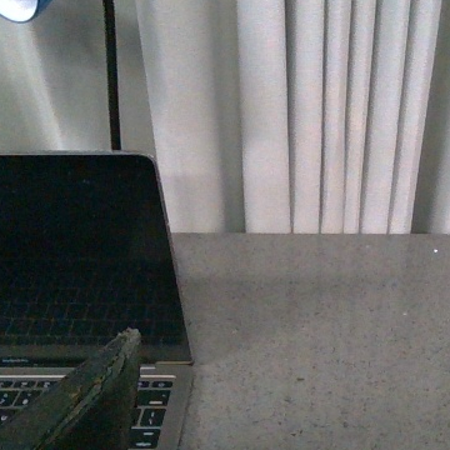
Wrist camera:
Someone who gets it right says the laptop at (15,305) is on which side of the gripper in the camera view, left or right? left
To make the centring error on the laptop at (15,305) worse, should the camera be rotated left or right? right
